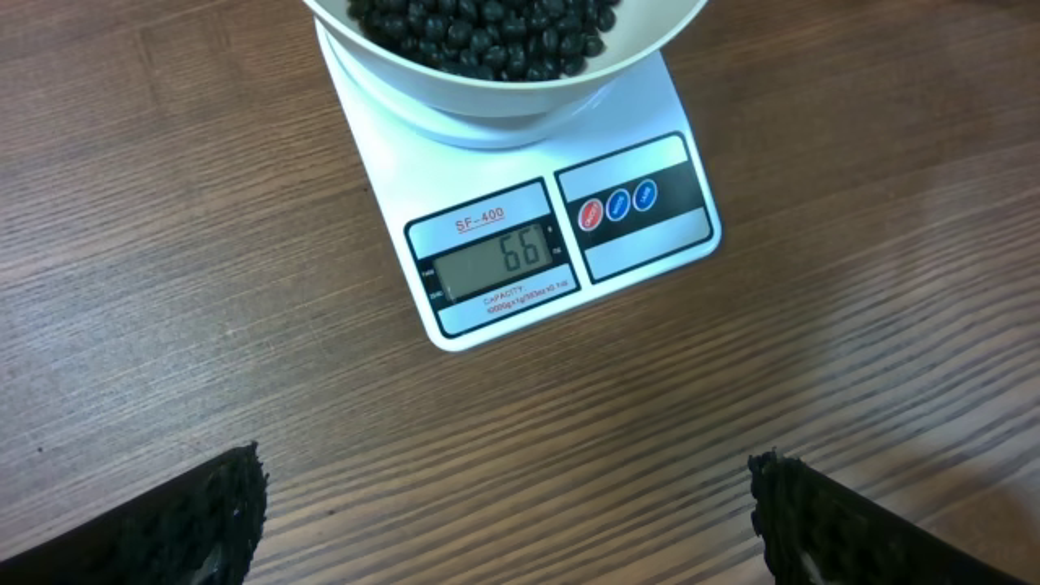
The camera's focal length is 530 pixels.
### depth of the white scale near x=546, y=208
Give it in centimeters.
about 24.3 cm

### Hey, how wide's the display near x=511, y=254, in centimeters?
about 2.0 cm

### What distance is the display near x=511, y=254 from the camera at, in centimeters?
about 24.1 cm

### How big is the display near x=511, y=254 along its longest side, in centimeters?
about 5.1 cm

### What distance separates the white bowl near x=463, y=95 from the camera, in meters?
about 0.171 m

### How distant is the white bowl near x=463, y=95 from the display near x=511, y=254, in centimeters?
about 8.5 cm

